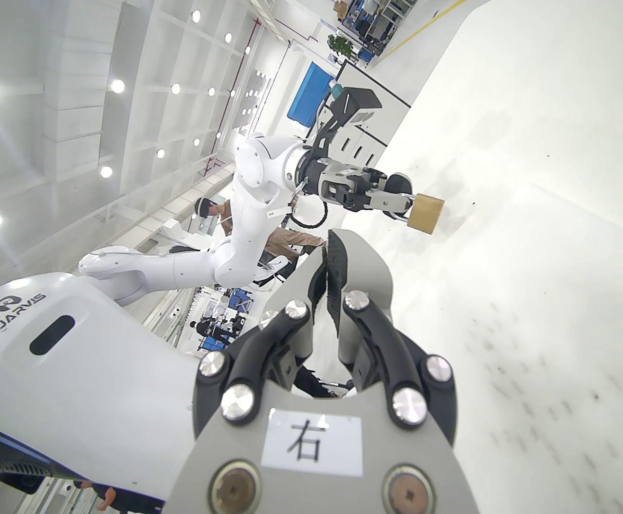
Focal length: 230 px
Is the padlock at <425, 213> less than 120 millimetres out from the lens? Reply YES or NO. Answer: NO
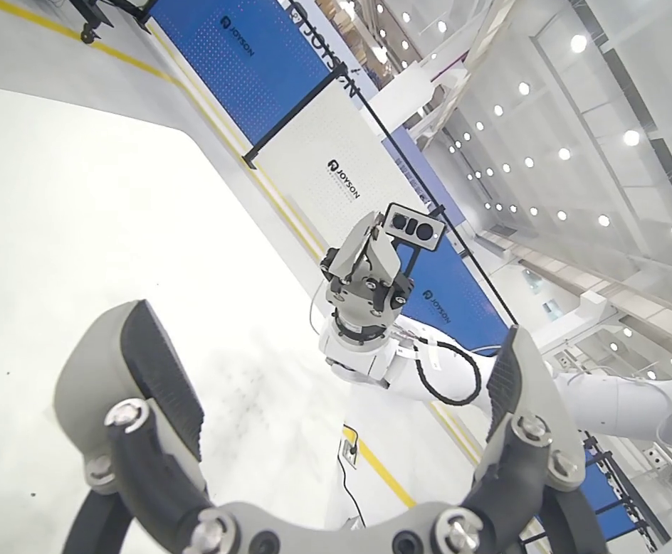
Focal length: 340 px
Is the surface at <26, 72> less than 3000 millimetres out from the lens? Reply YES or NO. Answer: YES
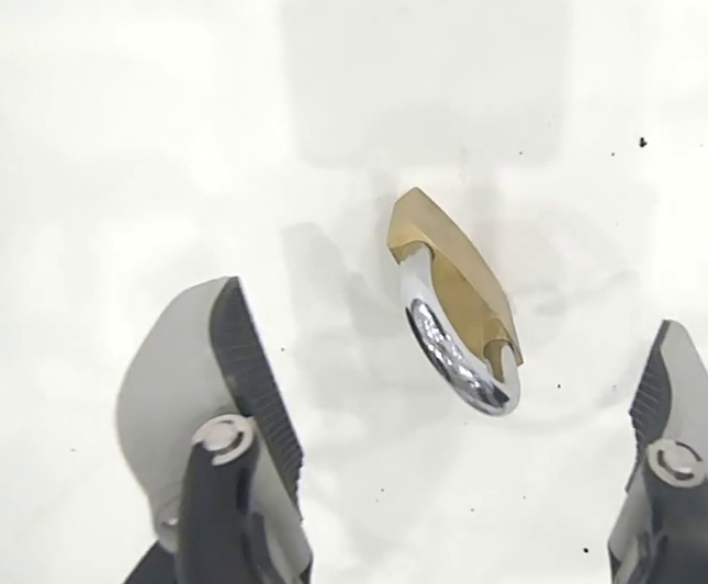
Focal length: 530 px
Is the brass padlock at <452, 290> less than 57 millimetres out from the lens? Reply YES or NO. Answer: NO
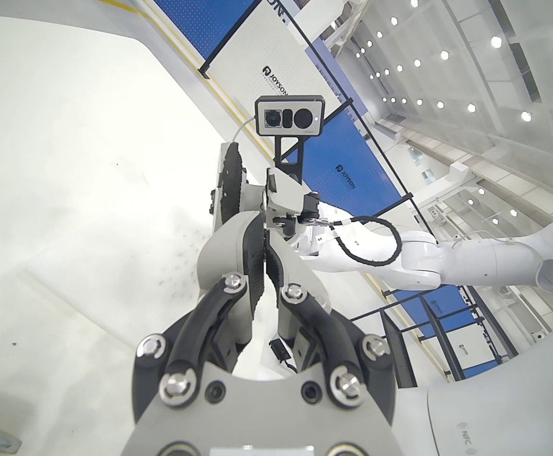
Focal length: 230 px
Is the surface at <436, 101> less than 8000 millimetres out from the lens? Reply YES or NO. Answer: YES
